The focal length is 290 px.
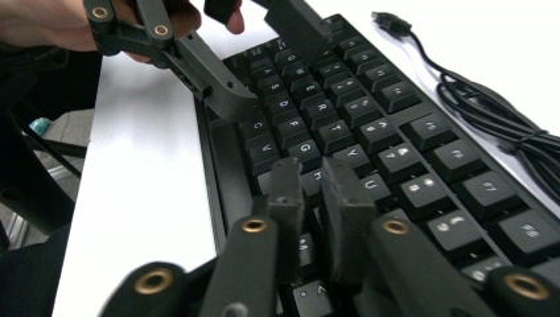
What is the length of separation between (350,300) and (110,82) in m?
0.28

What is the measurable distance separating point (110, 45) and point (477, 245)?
0.17 meters

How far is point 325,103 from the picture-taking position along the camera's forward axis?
0.539ft

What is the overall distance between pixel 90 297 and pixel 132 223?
0.133ft

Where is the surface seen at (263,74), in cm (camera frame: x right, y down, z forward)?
(-1.1, -5.8, 19.8)

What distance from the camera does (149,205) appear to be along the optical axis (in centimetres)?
17.2

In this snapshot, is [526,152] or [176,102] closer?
[526,152]

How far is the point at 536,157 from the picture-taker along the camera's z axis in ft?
0.43

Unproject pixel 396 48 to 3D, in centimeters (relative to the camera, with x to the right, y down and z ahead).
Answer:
(8.8, -8.3, 21.5)

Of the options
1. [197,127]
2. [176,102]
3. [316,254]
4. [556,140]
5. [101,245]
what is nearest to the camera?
[316,254]

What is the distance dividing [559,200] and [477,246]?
0.176ft

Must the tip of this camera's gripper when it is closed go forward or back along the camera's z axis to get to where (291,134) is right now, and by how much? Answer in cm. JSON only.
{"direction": "forward", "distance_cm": 4.5}

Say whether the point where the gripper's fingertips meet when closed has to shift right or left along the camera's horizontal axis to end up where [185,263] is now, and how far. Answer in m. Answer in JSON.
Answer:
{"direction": "left", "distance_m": 0.056}

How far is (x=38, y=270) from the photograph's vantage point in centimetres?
23.0

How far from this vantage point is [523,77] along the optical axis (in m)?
0.17

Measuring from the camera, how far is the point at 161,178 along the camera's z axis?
18.3 cm

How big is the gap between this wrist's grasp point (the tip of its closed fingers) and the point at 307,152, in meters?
0.04

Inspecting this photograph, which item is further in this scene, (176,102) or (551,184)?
(176,102)

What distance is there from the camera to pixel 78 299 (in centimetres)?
14.4

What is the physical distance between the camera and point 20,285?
0.730ft

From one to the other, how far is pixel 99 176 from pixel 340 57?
0.18 metres

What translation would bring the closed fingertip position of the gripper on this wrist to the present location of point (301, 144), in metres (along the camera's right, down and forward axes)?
(0.003, -0.014, 0.037)

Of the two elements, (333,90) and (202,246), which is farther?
(333,90)

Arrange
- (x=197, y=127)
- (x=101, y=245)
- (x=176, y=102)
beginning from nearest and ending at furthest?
(x=101, y=245) → (x=197, y=127) → (x=176, y=102)

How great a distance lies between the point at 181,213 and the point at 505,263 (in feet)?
0.49

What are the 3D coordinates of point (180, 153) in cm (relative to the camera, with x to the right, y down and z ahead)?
(-6.7, -0.3, 19.3)

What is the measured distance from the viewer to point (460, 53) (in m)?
0.20
